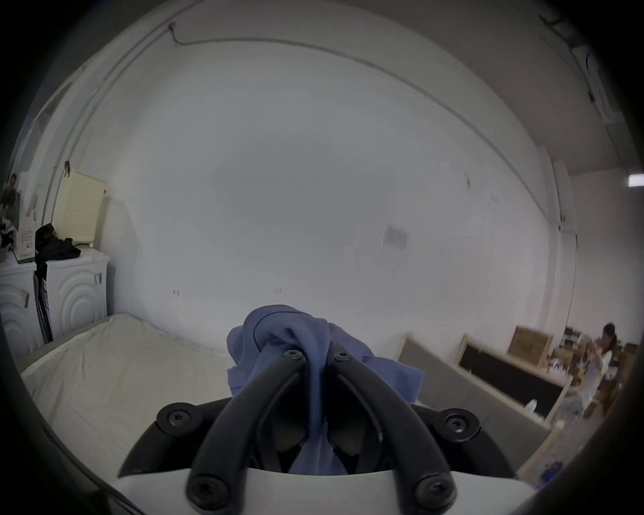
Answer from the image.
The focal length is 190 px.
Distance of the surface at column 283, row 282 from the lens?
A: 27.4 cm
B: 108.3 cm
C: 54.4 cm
B

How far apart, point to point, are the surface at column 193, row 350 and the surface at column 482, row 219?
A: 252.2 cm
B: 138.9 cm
A

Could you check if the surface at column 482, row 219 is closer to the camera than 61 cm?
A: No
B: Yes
A

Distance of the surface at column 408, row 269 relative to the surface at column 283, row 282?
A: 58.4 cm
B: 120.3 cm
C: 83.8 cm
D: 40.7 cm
C

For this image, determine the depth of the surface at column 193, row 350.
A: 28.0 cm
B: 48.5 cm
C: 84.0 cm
C

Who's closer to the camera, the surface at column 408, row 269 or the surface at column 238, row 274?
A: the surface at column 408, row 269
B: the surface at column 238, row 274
B

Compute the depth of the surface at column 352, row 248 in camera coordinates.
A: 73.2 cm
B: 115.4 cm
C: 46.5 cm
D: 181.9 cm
B

